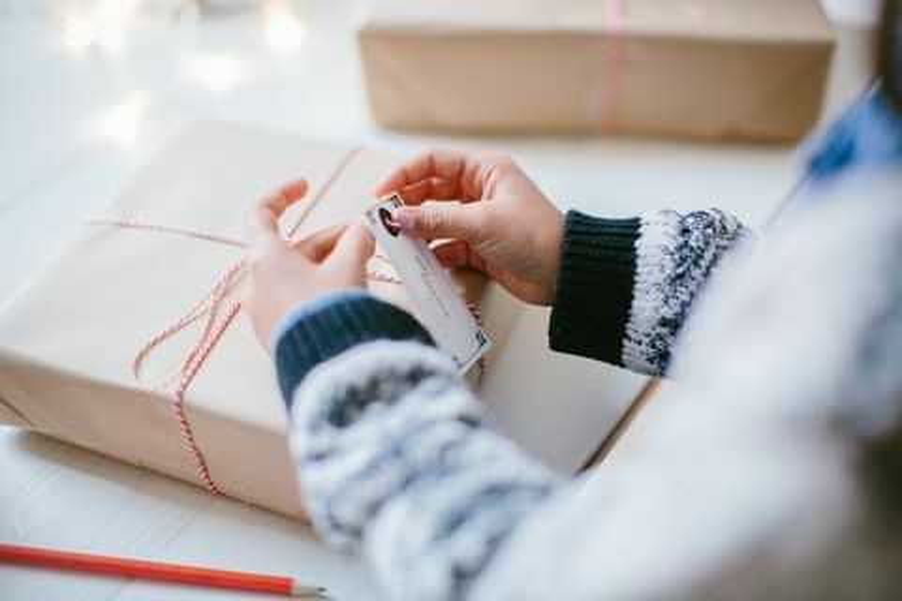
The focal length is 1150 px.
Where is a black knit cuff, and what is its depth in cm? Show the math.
Pixel: (594, 286)
Endpoints: (585, 355), (602, 220)
Size in the image = √((602 - 585)² + (355 - 220)²) = 136 px
Physical size ≈ 8.0 cm
Depth = focal length · physical size / size in the image = 1150 · 8.0 / 136 = 67.6 cm
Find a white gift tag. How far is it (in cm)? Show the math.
Pixel: (429, 290)
Endpoints: (376, 203), (476, 361)
Size in the image = √((476 - 376)² + (361 - 203)²) = 187 px
Physical size ≈ 10.9 cm
Depth = focal length · physical size / size in the image = 1150 · 10.9 / 187 = 67.0 cm
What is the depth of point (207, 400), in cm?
64.1
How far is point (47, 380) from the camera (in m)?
0.67
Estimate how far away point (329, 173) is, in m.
0.76
